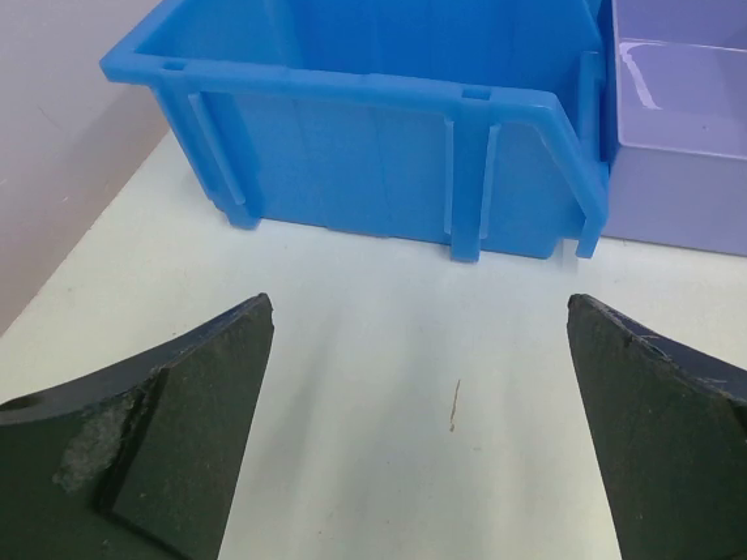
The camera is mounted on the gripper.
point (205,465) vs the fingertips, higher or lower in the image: lower
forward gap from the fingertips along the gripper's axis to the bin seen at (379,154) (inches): 4.2
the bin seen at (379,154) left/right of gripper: left
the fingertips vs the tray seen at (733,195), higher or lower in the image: lower
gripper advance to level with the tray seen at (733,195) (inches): 3.9
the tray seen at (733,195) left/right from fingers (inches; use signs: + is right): +6.2
